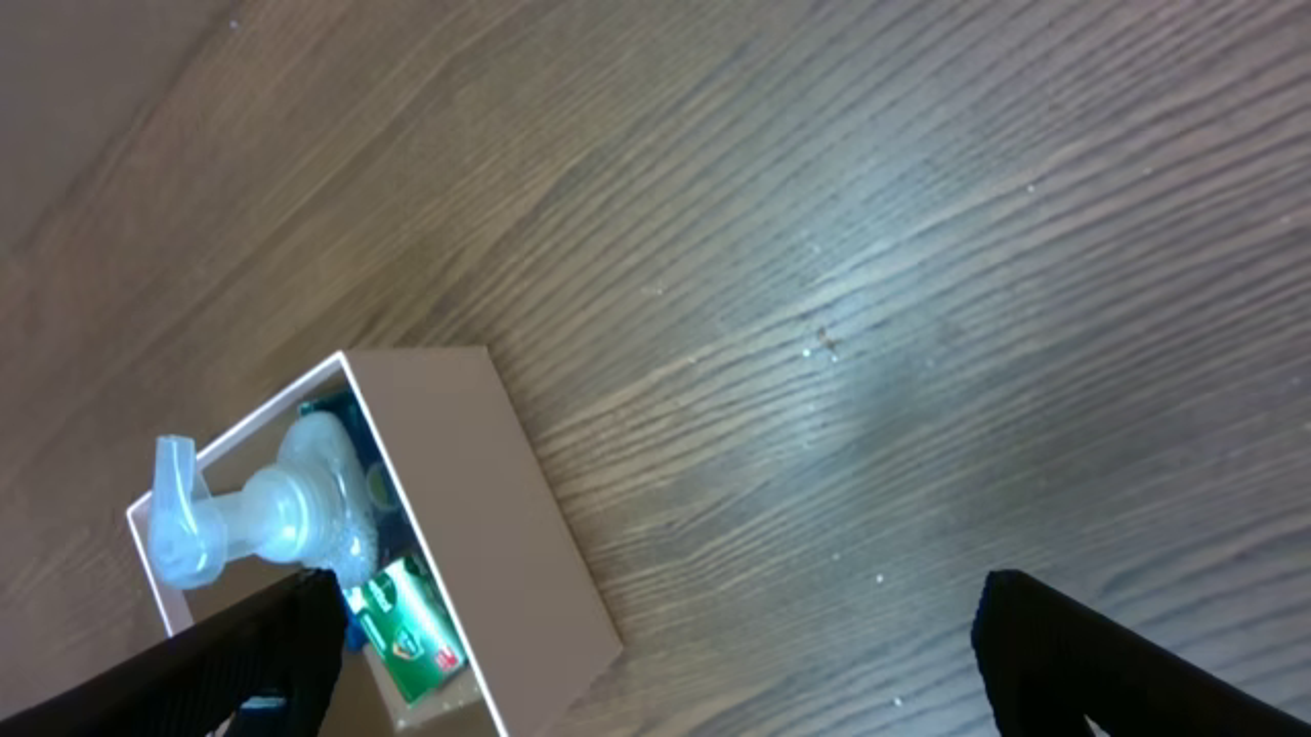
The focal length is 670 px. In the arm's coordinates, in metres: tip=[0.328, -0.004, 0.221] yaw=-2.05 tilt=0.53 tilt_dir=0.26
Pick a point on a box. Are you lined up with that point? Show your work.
Box: at (502, 555)
Spot straight below the gripper: (837, 421)
Offset right in the picture: about -0.144 m
Offset up in the picture: about -0.065 m
Picture right, in the arm's axes = (cos(yaw), sin(yaw)) = (cos(-2.05), sin(-2.05)) = (-0.461, -0.887)
Picture up, in the arm's axes = (-sin(yaw), cos(yaw)) = (0.887, -0.461)
Move = offset right * picture right + offset up * picture up = -0.144 * (-0.461, -0.887) + (-0.065) * (0.887, -0.461) = (0.009, 0.158) m
Goal = tip + move = (0.328, -0.004) + (0.009, 0.158) = (0.337, 0.154) m
Length of the move = sqrt(0.009^2 + 0.158^2) = 0.158 m
Lined up (within 0.02 m)? 0.158 >= 0.02, so no
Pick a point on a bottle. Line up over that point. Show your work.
Bottle: at (293, 521)
Spot straight below the gripper: (837, 421)
Offset right in the picture: about -0.207 m
Offset up in the picture: about -0.040 m
Picture right, in the arm's axes = (cos(yaw), sin(yaw)) = (cos(-2.05), sin(-2.05)) = (-0.461, -0.887)
Picture up, in the arm's axes = (-sin(yaw), cos(yaw)) = (0.887, -0.461)
Move = offset right * picture right + offset up * picture up = -0.207 * (-0.461, -0.887) + (-0.040) * (0.887, -0.461) = (0.060, 0.202) m
Goal = tip + move = (0.328, -0.004) + (0.060, 0.202) = (0.388, 0.198) m
Length of the move = sqrt(0.060^2 + 0.202^2) = 0.211 m
Lined up already (within 0.02 m)? 0.211 >= 0.02, so no
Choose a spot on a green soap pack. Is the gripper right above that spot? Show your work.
Green soap pack: at (402, 615)
Spot straight below the gripper: (837, 421)
Offset right in the picture: about -0.238 m
Offset up in the picture: about -0.123 m
Picture right, in the arm's axes = (cos(yaw), sin(yaw)) = (cos(-2.05), sin(-2.05)) = (-0.461, -0.887)
Picture up, in the arm's axes = (-sin(yaw), cos(yaw)) = (0.887, -0.461)
Move = offset right * picture right + offset up * picture up = -0.238 * (-0.461, -0.887) + (-0.123) * (0.887, -0.461) = (0.001, 0.268) m
Goal = tip + move = (0.328, -0.004) + (0.001, 0.268) = (0.329, 0.264) m
Length of the move = sqrt(0.001^2 + 0.268^2) = 0.268 m
Lined up (within 0.02 m)? 0.268 >= 0.02, so no
